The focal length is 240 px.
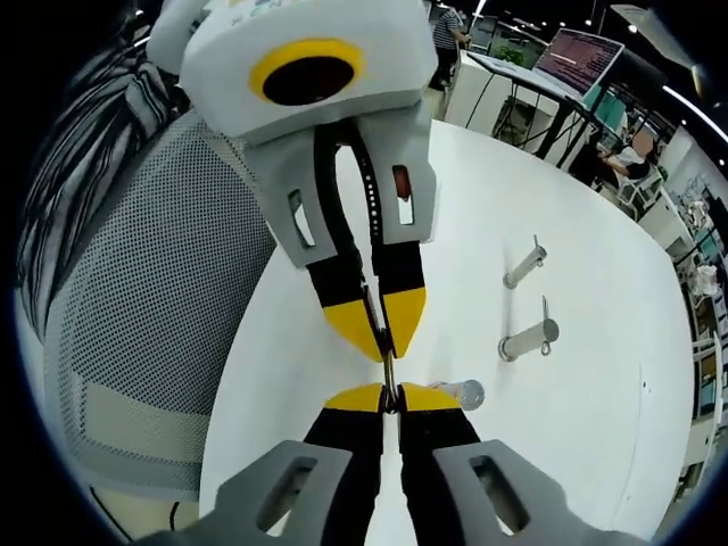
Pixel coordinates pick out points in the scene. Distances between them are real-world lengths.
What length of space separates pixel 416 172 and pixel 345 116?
3.8 cm

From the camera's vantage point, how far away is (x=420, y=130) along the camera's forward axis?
8.4cm

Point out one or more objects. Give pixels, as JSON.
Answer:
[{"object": "cotter pin", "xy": [386, 366]}]

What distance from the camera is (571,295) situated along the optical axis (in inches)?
9.57

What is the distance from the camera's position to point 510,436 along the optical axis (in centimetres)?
16.3

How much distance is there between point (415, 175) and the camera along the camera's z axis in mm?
93

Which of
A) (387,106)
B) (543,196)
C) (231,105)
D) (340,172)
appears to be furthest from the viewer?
(543,196)

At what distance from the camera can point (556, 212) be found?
1.058 ft

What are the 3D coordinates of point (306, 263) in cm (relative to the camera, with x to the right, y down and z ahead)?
(-3.3, -0.7, 10.6)

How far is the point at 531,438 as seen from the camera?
0.525 ft

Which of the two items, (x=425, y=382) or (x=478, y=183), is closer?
(x=425, y=382)

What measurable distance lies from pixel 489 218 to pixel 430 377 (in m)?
0.215

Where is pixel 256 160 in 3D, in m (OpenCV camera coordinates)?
(-0.054, -0.051, 0.086)

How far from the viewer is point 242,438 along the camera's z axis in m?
0.145

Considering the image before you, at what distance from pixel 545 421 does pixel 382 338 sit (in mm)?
206

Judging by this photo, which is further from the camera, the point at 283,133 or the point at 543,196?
the point at 543,196

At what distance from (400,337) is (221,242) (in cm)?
20.1

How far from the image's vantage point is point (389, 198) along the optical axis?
0.316ft
